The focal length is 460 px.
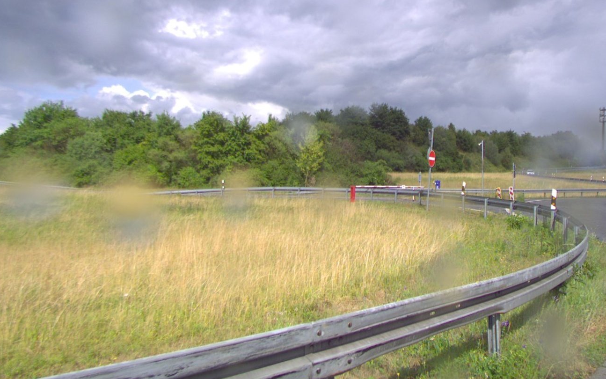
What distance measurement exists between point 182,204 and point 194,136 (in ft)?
83.2

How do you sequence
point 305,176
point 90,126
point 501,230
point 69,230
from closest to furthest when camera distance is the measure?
1. point 501,230
2. point 69,230
3. point 305,176
4. point 90,126

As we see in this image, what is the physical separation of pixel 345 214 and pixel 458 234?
721 centimetres

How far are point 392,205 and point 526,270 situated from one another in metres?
15.8

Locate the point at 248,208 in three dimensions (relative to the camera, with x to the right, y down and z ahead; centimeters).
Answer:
(-293, 104, 2609)

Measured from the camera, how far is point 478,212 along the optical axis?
19.6 metres

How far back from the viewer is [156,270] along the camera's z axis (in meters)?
8.67

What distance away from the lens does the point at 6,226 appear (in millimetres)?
19079

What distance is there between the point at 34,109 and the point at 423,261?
7194 centimetres

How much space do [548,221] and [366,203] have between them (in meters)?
12.1

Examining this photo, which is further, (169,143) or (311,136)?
(169,143)

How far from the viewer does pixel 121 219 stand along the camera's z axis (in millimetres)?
22982

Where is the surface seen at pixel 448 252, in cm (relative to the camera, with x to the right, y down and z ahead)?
(345, 144, 1074)

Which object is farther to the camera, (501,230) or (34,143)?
(34,143)

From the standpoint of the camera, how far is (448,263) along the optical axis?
352 inches

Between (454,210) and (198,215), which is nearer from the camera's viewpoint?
(454,210)

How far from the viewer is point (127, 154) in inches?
2182

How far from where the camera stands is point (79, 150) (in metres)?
58.2

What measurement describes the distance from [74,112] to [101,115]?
632 centimetres

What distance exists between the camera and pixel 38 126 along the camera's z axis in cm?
6715

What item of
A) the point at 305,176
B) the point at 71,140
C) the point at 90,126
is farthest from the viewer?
the point at 90,126

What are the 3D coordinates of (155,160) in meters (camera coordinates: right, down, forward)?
(-16.57, -3.16, 54.71)

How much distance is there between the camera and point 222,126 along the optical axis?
5589 centimetres
